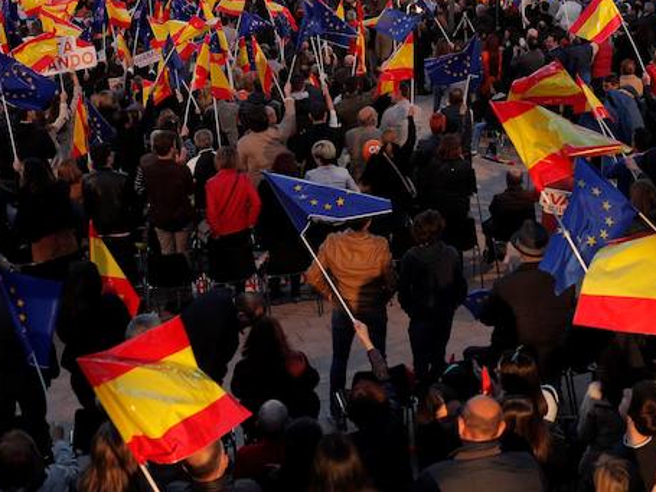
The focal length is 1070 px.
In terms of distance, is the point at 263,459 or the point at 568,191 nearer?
the point at 263,459

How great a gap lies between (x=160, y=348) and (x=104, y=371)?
33cm

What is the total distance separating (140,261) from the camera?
35.7 feet

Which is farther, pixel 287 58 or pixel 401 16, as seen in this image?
pixel 287 58

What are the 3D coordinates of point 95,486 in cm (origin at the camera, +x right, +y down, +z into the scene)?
(-104, 107, 485)

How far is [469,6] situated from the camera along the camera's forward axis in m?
23.9

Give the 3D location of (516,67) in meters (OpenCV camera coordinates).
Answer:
(2.66, -2.52, 14.95)

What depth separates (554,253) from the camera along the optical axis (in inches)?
265

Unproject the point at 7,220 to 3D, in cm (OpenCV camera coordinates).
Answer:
(-302, -25, 1020)

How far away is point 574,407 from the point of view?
24.4ft

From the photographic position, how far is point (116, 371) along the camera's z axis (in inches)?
194

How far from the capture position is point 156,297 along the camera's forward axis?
10472mm

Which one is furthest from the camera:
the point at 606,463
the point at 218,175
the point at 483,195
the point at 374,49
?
the point at 374,49

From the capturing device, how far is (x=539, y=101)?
35.7ft

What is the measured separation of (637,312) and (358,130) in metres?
6.09

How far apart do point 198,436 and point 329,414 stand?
11.8 ft

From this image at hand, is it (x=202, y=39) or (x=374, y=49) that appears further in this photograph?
(x=374, y=49)

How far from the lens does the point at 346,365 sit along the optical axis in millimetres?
8873

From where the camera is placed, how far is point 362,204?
798 cm

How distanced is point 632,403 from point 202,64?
8.60 m

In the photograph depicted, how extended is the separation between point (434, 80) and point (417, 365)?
579 centimetres

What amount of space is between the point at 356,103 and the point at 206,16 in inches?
186

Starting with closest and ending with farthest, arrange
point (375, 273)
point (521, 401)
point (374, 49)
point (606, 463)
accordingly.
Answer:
point (606, 463)
point (521, 401)
point (375, 273)
point (374, 49)
